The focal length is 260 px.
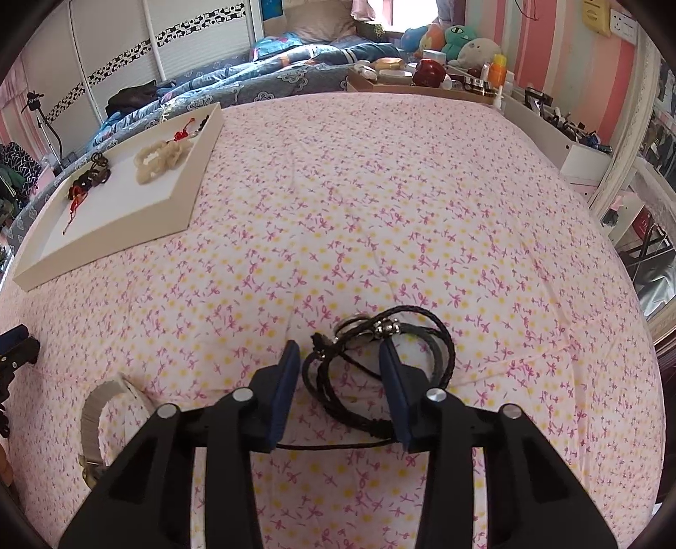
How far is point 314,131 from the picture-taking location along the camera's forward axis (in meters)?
0.268

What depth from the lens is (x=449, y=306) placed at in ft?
0.460

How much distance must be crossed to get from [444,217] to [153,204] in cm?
21.9

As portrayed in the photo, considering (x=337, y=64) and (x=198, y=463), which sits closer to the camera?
(x=198, y=463)

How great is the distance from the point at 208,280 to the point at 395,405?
0.449 feet

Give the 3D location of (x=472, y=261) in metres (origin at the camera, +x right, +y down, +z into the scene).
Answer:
(0.089, -0.009, 0.157)

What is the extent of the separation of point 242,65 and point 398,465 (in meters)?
1.753

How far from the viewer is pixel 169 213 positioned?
16.6 cm

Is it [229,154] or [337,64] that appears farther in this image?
[337,64]

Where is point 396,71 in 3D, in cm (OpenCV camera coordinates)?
(13.1, -46.2, 44.8)

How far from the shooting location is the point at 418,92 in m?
0.424

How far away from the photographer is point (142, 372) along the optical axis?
120 mm

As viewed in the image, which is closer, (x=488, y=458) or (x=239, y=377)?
(x=488, y=458)

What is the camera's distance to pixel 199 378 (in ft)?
0.394

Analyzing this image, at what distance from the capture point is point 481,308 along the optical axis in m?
0.138

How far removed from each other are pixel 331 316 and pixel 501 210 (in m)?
0.167

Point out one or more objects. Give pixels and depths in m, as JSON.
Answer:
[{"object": "cluttered shelf", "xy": [422, 78], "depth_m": 0.414}]

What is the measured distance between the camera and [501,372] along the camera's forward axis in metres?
0.115
